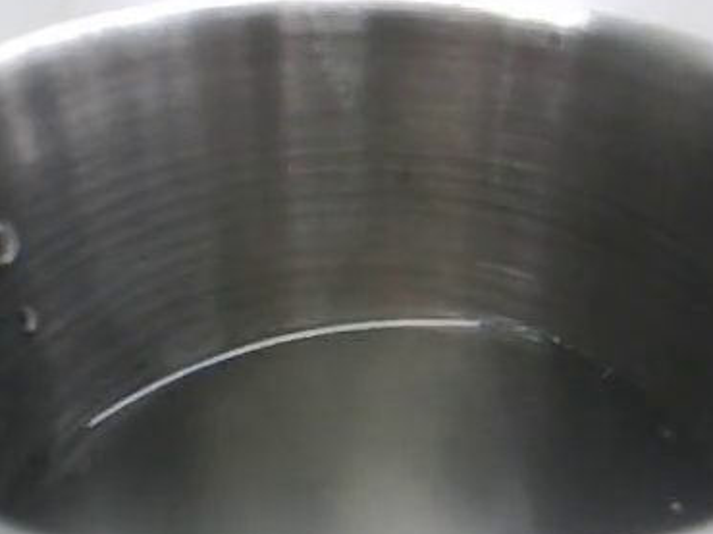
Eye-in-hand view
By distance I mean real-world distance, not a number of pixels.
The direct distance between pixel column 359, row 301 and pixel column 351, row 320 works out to 0.004 metres.
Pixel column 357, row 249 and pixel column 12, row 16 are 0.247 metres apart.
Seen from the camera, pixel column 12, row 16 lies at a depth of 0.344 metres.
